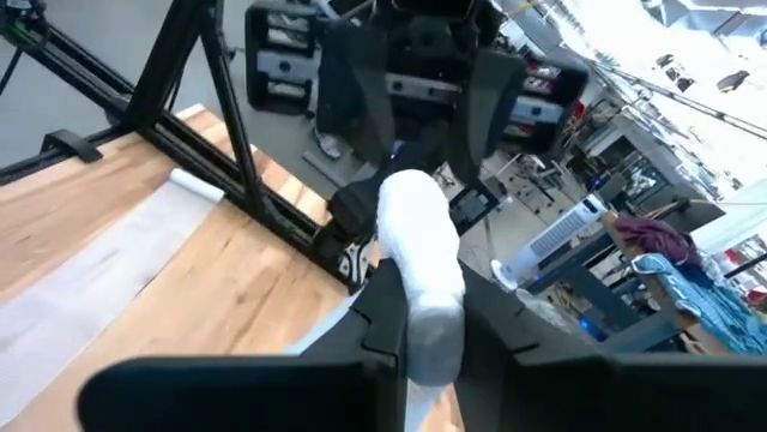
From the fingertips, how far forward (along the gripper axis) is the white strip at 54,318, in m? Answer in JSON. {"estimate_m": 0.22}
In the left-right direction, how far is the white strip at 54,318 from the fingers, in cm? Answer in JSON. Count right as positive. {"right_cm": -33}
